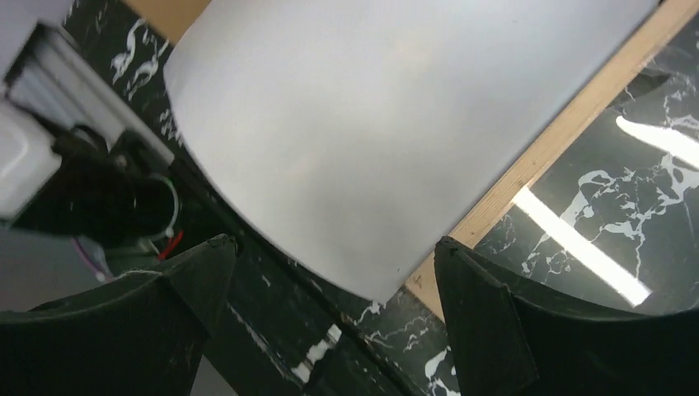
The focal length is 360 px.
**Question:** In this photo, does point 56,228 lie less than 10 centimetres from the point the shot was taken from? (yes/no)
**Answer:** no

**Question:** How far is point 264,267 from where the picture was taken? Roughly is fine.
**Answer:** 33 centimetres

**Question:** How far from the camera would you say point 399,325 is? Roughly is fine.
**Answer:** 29 centimetres

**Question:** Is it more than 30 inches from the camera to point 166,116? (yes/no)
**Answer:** no

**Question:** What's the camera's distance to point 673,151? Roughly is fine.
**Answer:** 24 centimetres

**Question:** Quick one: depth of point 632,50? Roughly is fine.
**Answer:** 24 centimetres

